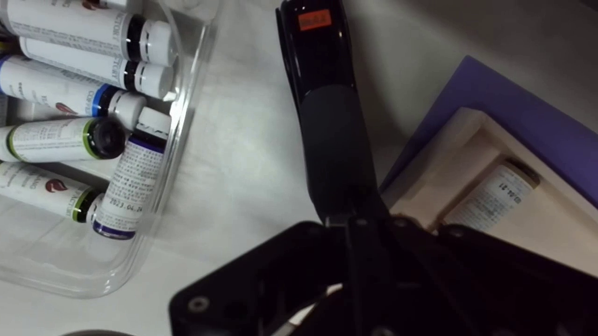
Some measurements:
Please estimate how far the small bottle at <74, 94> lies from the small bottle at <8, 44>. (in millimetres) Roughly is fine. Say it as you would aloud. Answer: Forty-nine millimetres
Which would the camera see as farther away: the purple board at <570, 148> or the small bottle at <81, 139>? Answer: The purple board
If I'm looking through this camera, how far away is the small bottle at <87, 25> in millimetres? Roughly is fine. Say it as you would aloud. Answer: One hundred sixty-four millimetres
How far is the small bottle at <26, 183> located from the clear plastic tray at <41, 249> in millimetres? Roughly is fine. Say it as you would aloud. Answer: Forty-one millimetres
